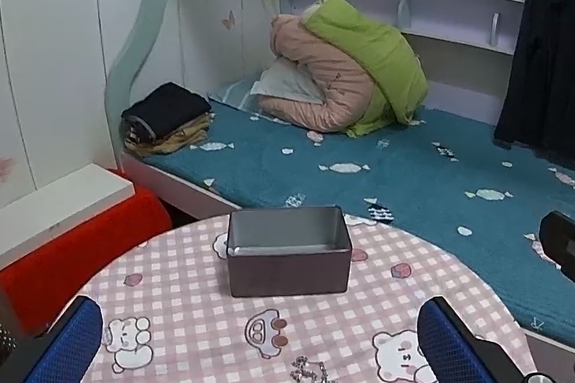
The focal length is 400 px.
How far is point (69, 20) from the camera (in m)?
1.236
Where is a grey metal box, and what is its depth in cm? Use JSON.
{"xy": [297, 238], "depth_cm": 53.0}
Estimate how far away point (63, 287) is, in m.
1.153
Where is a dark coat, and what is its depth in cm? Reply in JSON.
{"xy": [572, 59], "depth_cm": 105.5}
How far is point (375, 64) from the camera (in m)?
1.436
